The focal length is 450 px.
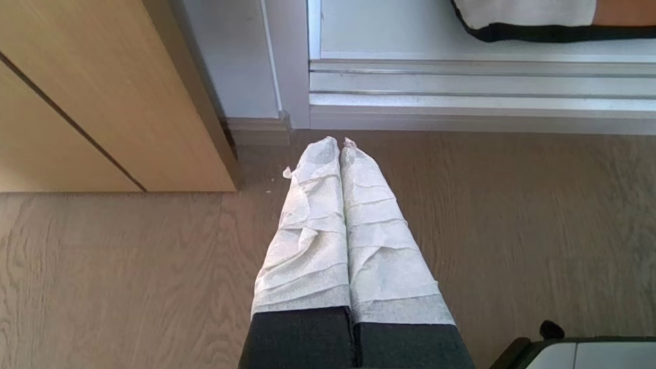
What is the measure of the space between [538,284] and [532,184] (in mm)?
167

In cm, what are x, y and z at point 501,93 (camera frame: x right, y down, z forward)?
(28.5, -15.1, 76.7)

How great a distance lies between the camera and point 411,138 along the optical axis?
81.2cm

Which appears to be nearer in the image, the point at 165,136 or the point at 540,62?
the point at 165,136

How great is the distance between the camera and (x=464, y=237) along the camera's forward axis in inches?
29.70

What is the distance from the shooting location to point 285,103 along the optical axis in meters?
0.721

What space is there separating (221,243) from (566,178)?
0.590 m

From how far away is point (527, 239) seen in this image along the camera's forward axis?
0.758 meters

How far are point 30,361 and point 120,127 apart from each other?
0.429 meters

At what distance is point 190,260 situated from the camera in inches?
28.29

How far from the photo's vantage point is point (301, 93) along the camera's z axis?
0.695 meters

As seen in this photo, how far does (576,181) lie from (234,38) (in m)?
0.613

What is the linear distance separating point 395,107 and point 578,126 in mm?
321

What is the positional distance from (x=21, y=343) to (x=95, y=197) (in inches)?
9.90

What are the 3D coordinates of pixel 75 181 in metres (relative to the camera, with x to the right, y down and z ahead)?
(-0.398, -0.005, 0.681)

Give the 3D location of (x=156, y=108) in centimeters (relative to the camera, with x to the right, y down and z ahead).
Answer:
(-18.7, -8.3, 47.8)

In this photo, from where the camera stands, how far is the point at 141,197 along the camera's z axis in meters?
0.746

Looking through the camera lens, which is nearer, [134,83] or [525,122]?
[134,83]

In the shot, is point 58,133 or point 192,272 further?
point 192,272

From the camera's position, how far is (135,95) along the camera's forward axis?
17.85 inches

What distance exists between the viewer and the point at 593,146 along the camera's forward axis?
32.23 inches
